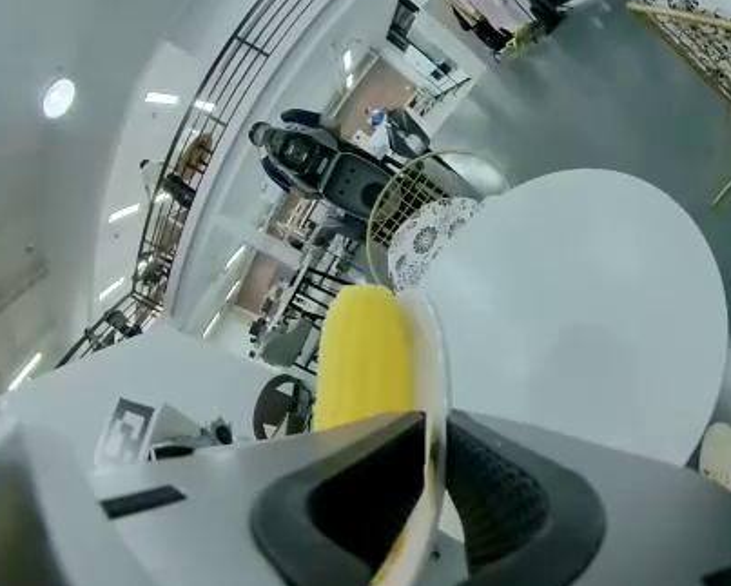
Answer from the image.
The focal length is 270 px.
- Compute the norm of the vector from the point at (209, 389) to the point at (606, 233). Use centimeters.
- The distance is about 376.7 centimeters.
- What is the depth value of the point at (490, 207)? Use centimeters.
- Approximately 43.7 centimeters.
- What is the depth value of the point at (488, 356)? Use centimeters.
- I'd estimate 31.1 centimeters.
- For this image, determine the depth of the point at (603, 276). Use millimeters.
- Its depth is about 204 millimeters.
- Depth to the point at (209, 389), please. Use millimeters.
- Looks like 3104 millimeters.
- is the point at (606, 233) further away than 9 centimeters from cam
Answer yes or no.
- Yes
